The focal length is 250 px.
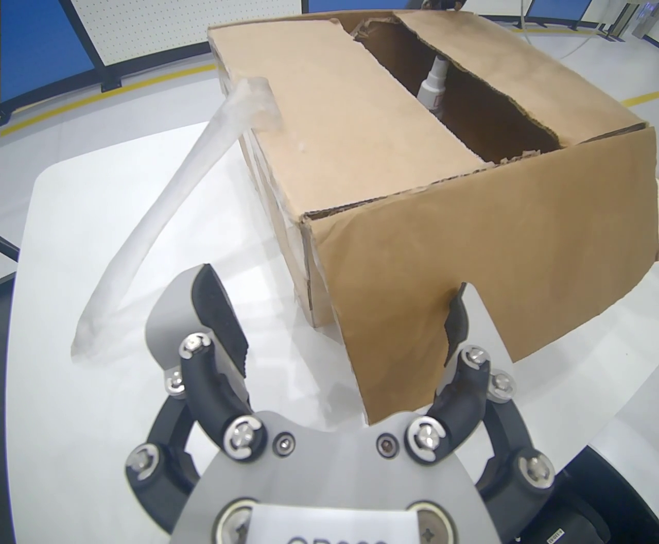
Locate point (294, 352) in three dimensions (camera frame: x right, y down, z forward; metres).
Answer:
(-0.038, 0.075, 0.230)

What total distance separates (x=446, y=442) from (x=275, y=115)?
0.531 feet

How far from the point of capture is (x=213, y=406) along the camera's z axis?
6.8 centimetres

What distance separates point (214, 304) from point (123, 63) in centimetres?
240.5

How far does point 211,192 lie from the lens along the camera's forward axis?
31.9 cm

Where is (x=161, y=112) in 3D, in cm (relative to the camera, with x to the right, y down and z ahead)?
(-103.8, -95.8, 139.5)

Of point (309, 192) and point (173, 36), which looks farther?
point (173, 36)

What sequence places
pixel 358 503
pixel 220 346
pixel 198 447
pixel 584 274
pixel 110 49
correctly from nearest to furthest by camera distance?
pixel 358 503 < pixel 220 346 < pixel 584 274 < pixel 198 447 < pixel 110 49

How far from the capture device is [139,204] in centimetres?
30.6

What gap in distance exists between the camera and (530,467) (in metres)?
0.060

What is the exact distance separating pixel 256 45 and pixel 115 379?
30.1 cm

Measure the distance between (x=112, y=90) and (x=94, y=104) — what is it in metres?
0.167

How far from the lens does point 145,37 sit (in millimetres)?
1433

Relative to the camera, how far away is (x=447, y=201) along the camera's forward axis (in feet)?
0.371

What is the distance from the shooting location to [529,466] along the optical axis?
6.0 centimetres

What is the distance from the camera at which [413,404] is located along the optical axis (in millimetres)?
142

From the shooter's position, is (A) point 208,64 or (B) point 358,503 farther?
(A) point 208,64
